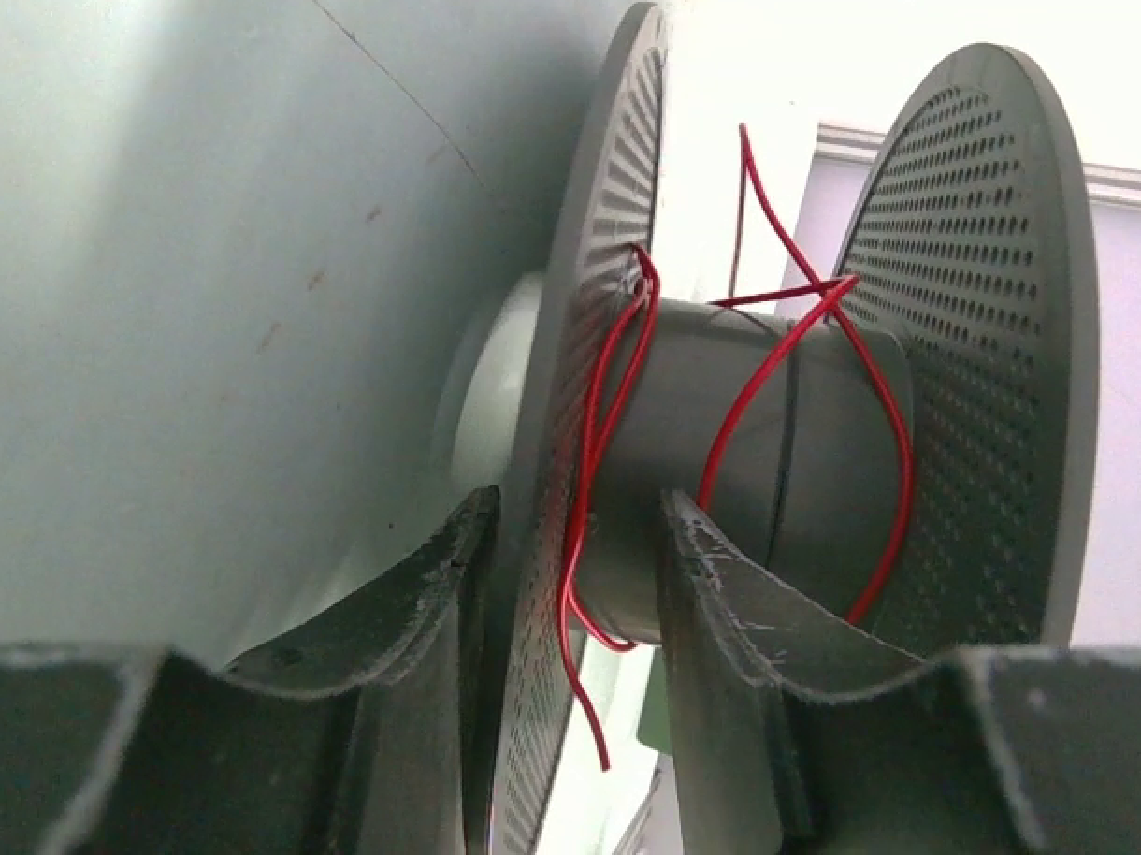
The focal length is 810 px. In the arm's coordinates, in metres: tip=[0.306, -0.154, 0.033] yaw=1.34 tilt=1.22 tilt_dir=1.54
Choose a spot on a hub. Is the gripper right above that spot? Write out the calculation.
Hub: at (838, 481)
Where the gripper would land: (581, 509)
Error right in the image ~ 0.035 m
Error up in the image ~ -0.010 m (measured in the arm's xy plane; from this camera angle, the point appears above the landing spot)
Image right, in the arm's axes = (cos(yaw), sin(yaw)) = (cos(1.34), sin(1.34)) = (0.229, 0.973)
Image up, in the arm's axes = (-sin(yaw), cos(yaw)) = (-0.973, 0.229)
Move = error right * image right + error up * image up = 0.035 * (0.229, 0.973) + (-0.010) * (-0.973, 0.229) = (0.018, 0.032) m
Target = tip + move = (0.306, -0.154) + (0.018, 0.032) = (0.324, -0.122) m
Length of the move = sqrt(0.018**2 + 0.032**2) = 0.037 m
Lined up (within 0.02 m)? 0.037 >= 0.02, so no
